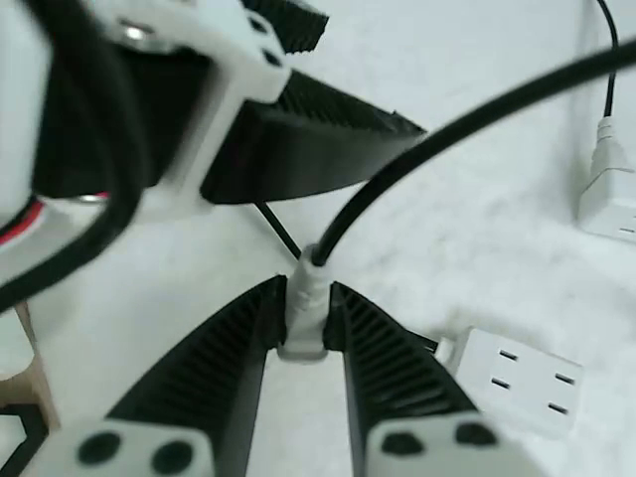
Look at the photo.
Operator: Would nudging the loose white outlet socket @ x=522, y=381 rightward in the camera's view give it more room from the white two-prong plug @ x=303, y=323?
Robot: Yes
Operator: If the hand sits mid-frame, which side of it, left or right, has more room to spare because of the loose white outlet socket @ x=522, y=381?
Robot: Left
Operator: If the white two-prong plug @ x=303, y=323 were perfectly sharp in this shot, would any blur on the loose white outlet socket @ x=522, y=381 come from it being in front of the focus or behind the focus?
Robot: Behind the focus
